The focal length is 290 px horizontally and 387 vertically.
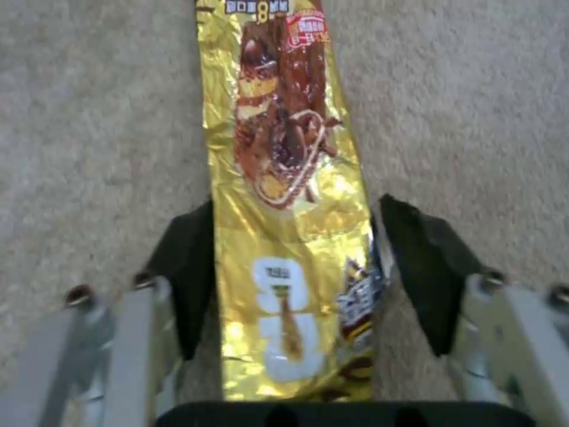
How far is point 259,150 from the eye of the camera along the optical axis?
0.386ft

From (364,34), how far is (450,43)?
2.25 inches

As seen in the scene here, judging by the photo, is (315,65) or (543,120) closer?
(315,65)

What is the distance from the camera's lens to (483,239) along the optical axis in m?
0.13

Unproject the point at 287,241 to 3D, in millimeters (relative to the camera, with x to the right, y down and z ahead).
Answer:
(1, 7, 107)

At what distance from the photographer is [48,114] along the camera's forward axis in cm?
12.3

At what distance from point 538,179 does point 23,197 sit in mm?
239

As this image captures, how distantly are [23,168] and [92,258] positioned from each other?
1.65 inches

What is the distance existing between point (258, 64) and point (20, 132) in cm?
10.1

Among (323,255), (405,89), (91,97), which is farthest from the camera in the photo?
(405,89)

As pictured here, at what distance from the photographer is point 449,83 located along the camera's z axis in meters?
0.17

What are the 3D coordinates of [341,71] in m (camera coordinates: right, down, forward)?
(0.031, -0.059, 0.157)

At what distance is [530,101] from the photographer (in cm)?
17.2

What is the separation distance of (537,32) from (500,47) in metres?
0.04

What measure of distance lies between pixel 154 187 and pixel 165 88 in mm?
40

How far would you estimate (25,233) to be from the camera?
0.10m

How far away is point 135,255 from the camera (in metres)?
0.11

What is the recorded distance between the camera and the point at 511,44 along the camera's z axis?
0.619ft

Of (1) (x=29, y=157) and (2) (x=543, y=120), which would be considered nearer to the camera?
(1) (x=29, y=157)

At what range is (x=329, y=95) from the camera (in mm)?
127

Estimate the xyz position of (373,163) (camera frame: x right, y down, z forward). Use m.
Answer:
(0.043, -0.019, 0.140)

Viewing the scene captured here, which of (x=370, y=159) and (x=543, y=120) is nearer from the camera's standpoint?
(x=370, y=159)

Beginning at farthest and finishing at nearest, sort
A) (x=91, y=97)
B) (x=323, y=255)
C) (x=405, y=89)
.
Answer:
(x=405, y=89), (x=91, y=97), (x=323, y=255)
